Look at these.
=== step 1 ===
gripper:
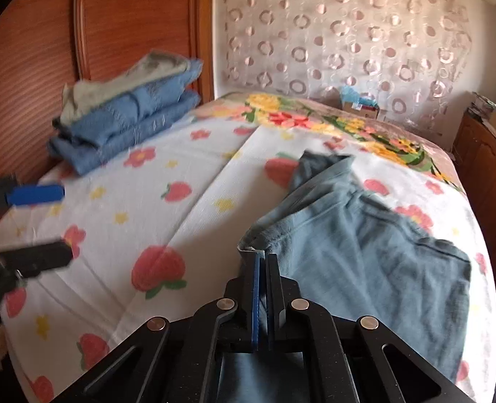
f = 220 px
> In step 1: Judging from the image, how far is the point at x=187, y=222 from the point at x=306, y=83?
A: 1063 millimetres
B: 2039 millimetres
B
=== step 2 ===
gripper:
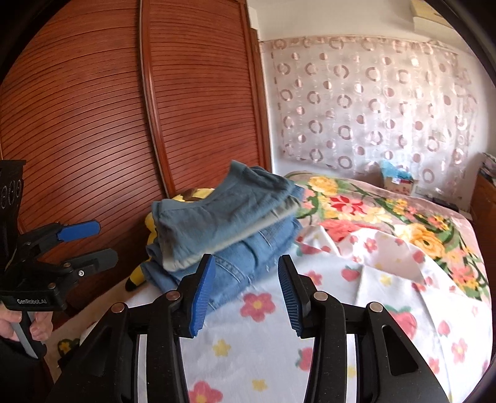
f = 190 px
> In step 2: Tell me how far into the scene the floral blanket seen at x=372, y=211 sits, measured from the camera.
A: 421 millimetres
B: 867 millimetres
B
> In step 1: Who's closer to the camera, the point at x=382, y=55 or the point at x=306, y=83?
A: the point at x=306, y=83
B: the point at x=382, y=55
B
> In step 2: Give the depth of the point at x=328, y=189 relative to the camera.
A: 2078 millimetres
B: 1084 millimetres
B
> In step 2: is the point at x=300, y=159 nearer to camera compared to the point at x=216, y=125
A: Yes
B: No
B
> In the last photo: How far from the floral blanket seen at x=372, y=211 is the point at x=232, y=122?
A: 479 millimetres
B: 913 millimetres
B
